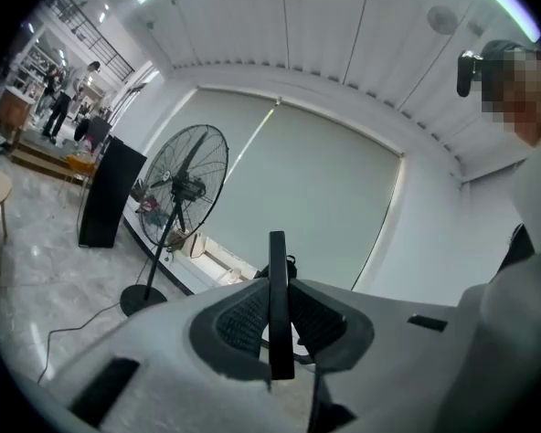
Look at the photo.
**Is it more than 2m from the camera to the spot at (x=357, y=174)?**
Nope

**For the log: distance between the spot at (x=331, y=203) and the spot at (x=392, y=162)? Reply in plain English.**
Looks like 1.02m.

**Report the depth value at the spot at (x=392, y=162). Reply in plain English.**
Close to 1.26m.

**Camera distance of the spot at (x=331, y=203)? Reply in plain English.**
Somewhere near 1.31m.

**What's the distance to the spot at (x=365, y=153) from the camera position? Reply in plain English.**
The spot at (x=365, y=153) sits about 1.32m away.

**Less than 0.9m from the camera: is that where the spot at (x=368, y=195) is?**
Nope

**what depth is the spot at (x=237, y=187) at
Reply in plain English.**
Close to 1.47m.

